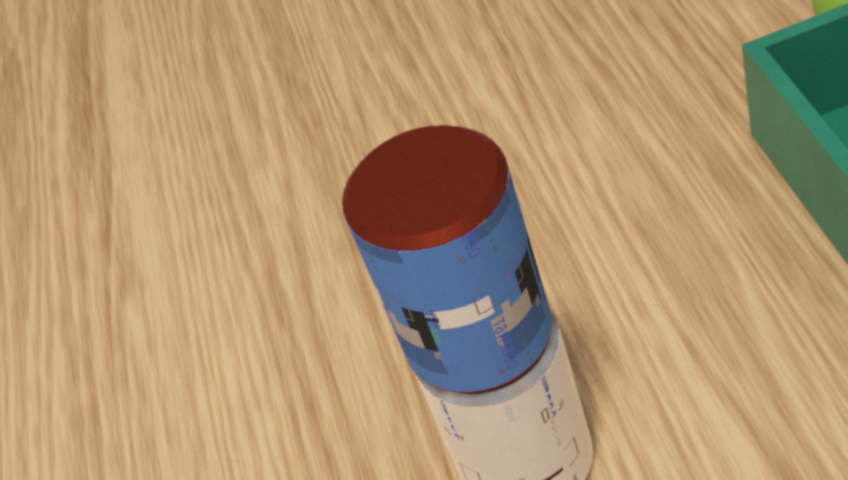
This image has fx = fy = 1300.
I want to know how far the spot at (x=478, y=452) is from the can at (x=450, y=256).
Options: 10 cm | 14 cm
14 cm
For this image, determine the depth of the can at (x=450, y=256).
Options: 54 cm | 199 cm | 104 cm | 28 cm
54 cm
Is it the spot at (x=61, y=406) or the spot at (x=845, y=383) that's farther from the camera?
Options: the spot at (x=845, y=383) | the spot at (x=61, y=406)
the spot at (x=61, y=406)
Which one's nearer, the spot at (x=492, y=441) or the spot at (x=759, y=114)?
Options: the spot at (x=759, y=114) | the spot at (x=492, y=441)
the spot at (x=492, y=441)
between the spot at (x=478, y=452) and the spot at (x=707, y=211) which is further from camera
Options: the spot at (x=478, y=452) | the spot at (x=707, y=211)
the spot at (x=707, y=211)
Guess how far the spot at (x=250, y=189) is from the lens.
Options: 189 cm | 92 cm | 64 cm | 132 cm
92 cm
